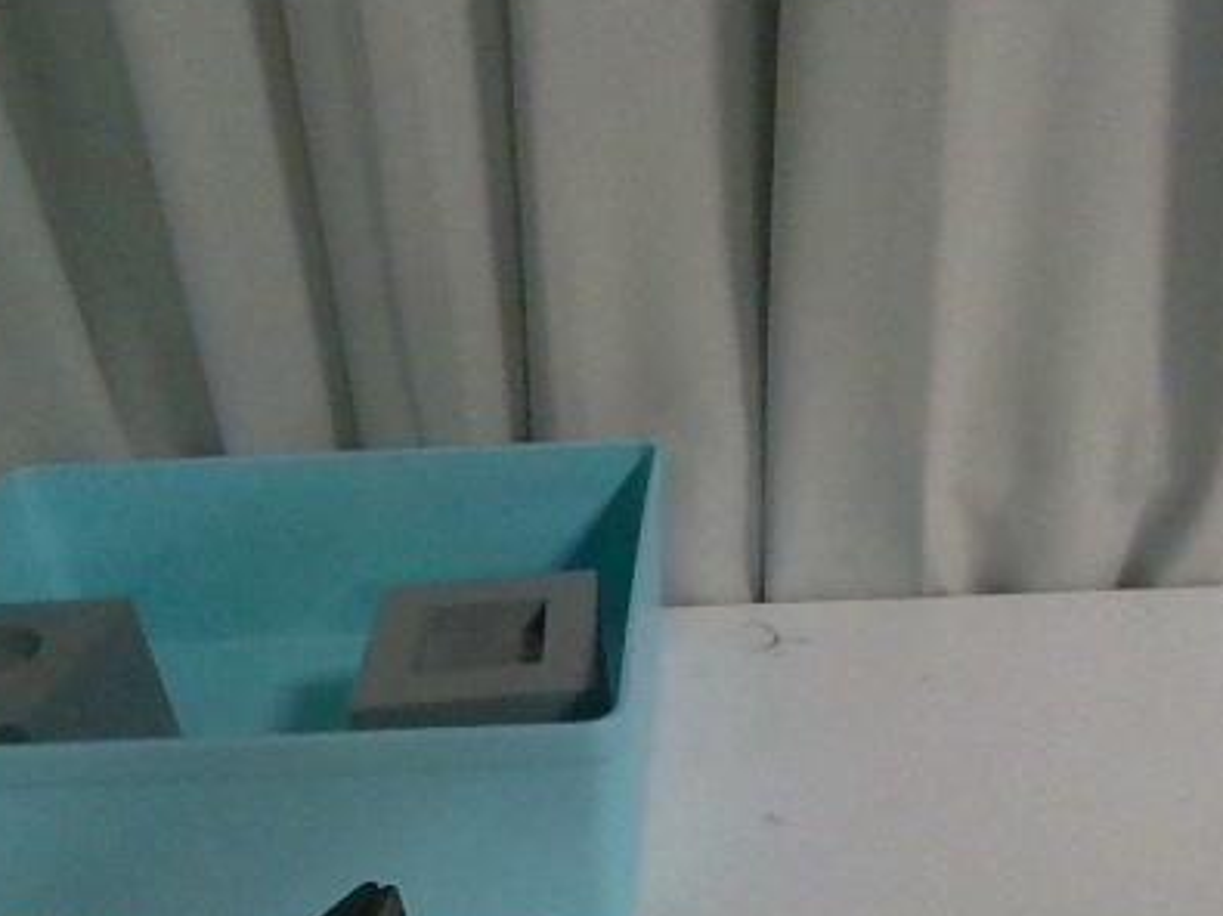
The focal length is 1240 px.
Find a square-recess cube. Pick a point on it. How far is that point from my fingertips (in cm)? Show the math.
Where the fingertips would meet: at (847, 895), depth ≈ 10.0 cm
Square-recess cube: at (496, 648), depth ≈ 48.3 cm
Forward = object depth - fingertip depth = 48.3 - 10.0 = 38.3 cm
Right of the fingertips ≈ -10.7 cm
Down from the fingertips ≈ -1.1 cm
Total distance = √(forward² + right² + down²) = √(38.3² + (-10.7)² + (-1.1)²) = 39.8 cm
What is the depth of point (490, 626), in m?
0.49
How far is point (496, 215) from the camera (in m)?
0.55
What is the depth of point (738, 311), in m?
0.57
